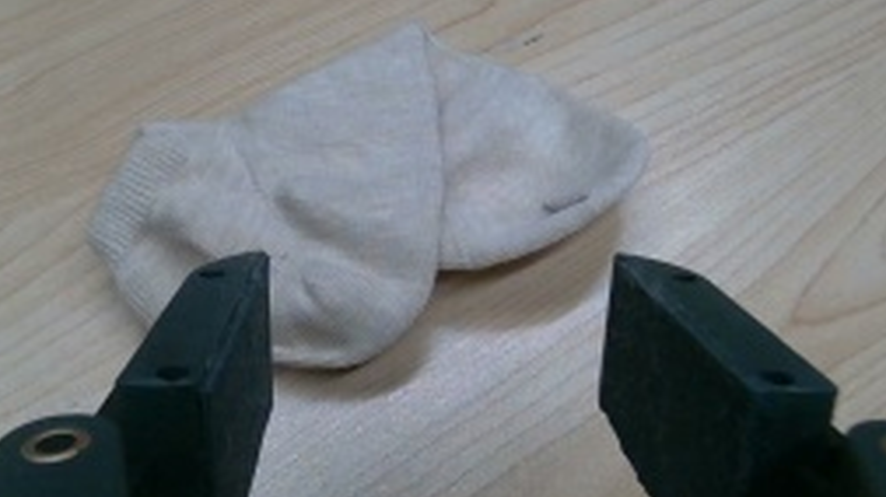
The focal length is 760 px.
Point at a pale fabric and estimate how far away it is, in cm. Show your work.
Position in the image: (411, 166)
Edge pixels: (125, 294), (595, 112)
Span in the image = √((595 − 125)² + (294 − 112)²) = 504 px
True span ≈ 12.3 cm
Distance = focal length × true span ÷ span in the image = 760 × 12.3 ÷ 504 = 18.5 cm
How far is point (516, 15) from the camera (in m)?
0.23
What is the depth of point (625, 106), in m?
0.21
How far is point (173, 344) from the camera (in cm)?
8.1
